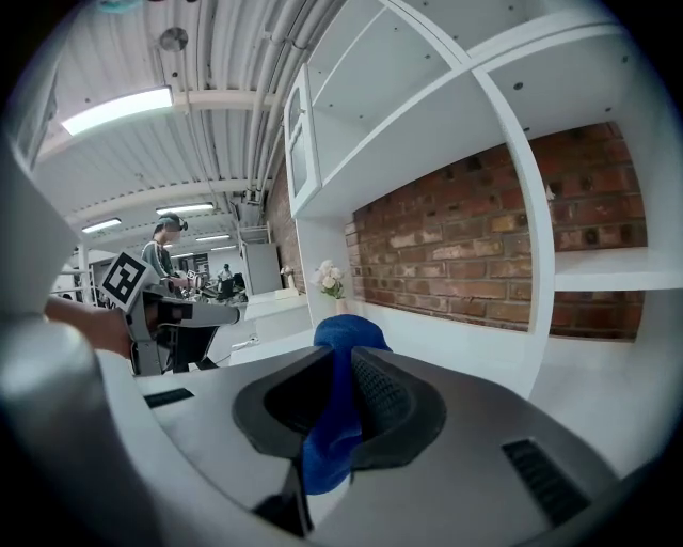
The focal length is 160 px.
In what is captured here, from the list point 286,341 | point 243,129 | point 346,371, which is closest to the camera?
point 346,371

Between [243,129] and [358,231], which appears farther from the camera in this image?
[243,129]

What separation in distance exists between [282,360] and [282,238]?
100.88 inches

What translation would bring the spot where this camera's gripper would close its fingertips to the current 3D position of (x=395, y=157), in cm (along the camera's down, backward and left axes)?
(-30.2, -20.3, -12.4)

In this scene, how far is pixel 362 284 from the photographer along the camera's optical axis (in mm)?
863

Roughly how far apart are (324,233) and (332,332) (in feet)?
2.188

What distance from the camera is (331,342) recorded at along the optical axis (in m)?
0.112

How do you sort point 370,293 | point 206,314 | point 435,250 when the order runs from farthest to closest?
point 370,293
point 435,250
point 206,314

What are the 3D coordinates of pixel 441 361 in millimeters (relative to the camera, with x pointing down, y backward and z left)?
(277, -408, -297)

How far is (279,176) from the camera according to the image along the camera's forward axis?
216.1 cm

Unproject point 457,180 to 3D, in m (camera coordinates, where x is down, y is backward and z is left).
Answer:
(-0.261, -0.381, -0.333)

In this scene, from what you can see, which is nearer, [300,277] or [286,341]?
[286,341]

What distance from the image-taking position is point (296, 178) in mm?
603

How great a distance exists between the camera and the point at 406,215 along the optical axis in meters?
0.562

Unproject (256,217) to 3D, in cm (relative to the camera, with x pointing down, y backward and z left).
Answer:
(-143.1, -403.8, 234.9)

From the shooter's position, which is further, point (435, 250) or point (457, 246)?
point (435, 250)

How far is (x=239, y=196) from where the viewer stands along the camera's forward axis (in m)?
3.297

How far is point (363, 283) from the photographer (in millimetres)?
851

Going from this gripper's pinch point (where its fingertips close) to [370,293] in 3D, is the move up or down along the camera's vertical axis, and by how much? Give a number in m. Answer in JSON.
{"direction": "down", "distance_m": 0.066}

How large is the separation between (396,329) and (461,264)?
0.321 metres

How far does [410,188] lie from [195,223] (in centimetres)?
595.6

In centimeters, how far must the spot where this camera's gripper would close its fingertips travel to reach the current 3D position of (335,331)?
1.2

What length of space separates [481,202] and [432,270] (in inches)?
10.24

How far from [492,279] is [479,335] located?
156mm

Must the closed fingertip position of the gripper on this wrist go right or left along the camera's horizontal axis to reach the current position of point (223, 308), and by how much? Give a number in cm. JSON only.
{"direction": "left", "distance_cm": 15.9}

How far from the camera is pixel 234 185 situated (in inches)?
105.82

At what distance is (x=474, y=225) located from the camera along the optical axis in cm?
37.2
